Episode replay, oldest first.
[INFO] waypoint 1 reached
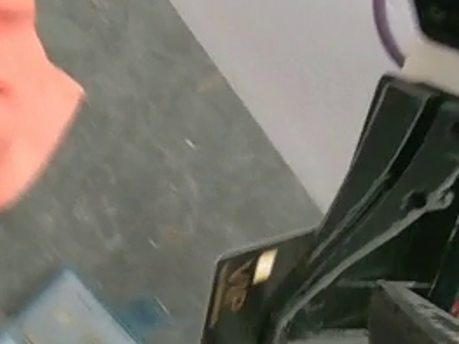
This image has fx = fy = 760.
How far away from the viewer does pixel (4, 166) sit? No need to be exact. Roughly 42 cm
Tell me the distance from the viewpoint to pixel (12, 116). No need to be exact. Roughly 46 cm
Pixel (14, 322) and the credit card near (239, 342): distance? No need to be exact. Roughly 15 cm
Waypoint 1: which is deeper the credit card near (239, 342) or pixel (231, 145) Pixel (231, 145)
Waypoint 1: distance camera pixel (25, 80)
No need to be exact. Roughly 49 cm
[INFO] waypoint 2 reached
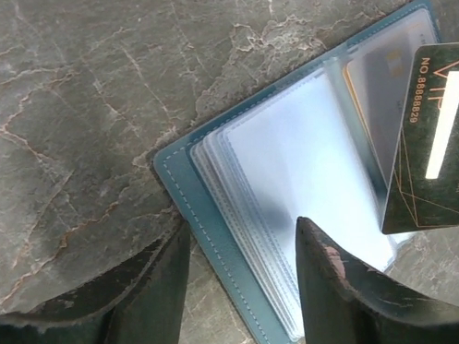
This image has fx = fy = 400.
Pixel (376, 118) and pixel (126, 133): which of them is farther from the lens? Pixel (376, 118)
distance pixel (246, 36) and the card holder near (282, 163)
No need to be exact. Roughly 5 cm
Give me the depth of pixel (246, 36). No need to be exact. Roughly 16 cm
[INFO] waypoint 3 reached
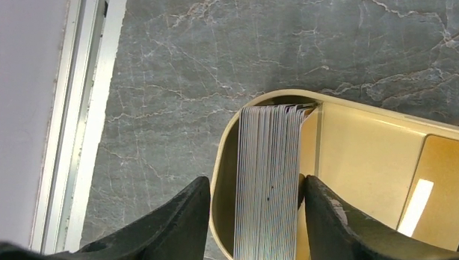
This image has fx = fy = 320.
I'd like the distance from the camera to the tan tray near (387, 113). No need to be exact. Roughly 16 cm
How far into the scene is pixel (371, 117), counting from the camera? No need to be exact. Roughly 18 cm
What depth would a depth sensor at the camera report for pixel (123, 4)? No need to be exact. Roughly 22 cm
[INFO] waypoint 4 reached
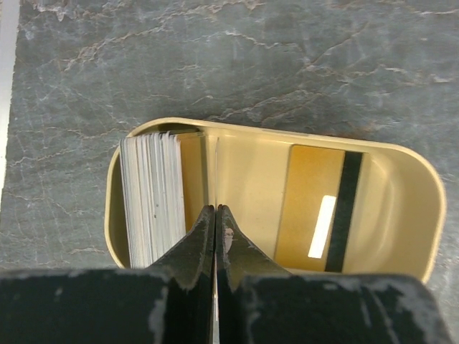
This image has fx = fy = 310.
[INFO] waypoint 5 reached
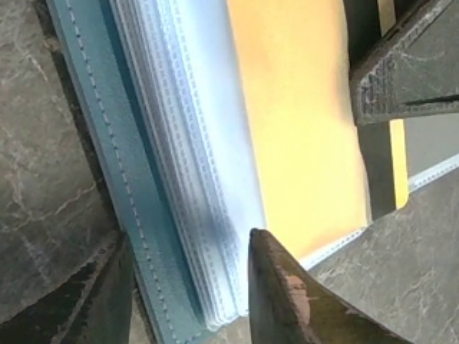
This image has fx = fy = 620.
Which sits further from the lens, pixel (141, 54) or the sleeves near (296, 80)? The sleeves near (296, 80)
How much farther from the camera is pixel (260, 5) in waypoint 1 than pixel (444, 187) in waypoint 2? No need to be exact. 60 cm
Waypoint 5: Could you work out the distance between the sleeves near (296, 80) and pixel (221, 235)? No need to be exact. Roughly 4 cm
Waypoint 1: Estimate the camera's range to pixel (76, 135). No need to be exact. Roughly 51 cm
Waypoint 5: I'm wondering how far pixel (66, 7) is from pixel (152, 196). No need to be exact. Roughly 5 cm
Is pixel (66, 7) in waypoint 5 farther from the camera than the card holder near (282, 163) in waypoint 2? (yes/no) No
